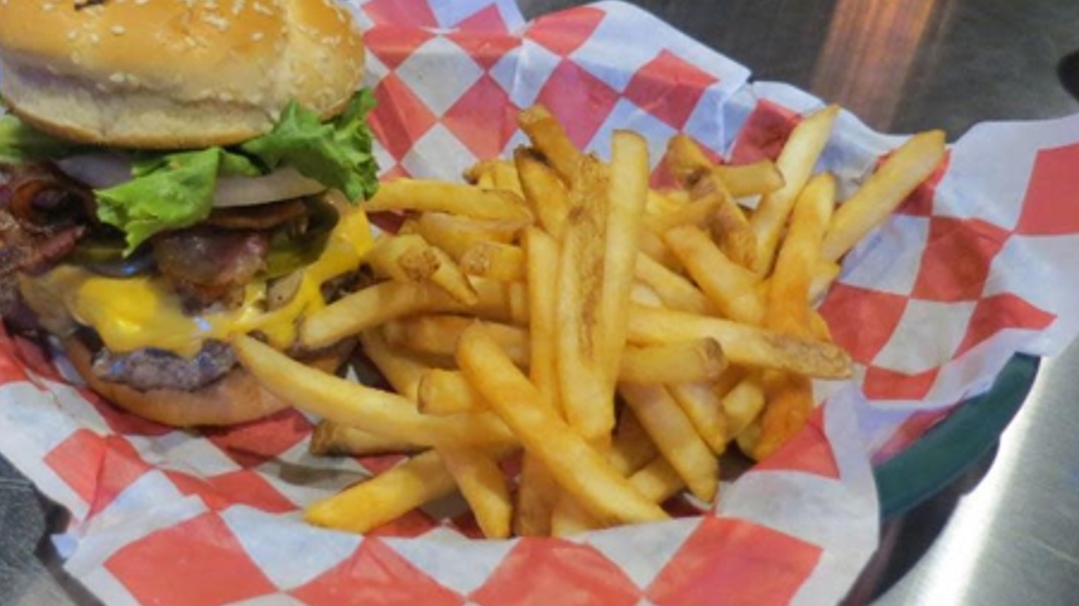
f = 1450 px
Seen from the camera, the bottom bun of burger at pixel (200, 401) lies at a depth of 0.427 m.
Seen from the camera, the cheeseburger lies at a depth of 0.410 m.
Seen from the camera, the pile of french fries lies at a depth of 0.373 m.
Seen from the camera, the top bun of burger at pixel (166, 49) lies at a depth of 0.408 m.
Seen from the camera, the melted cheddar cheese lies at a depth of 0.421 m.
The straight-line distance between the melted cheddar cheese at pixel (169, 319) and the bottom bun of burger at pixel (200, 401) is 0.026 m.
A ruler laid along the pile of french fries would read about 0.185 m.
